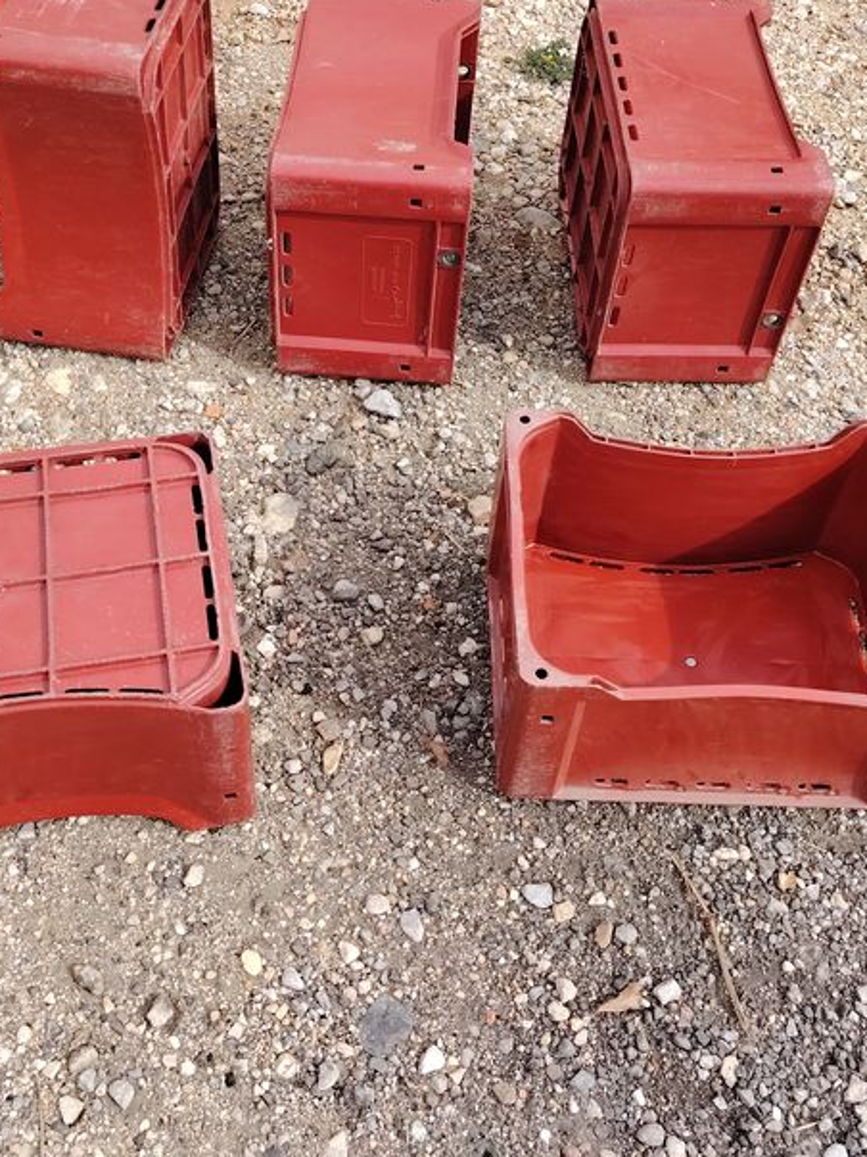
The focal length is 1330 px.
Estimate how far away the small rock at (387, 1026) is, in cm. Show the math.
Endpoints: (384, 995), (384, 1057)
True size ≈ 7.1 cm
Size in pixels = 1057 - 995 = 62 px
Distance = focal length * true size / size in pixels = 1330 * 7.1 / 62 = 152.3 cm
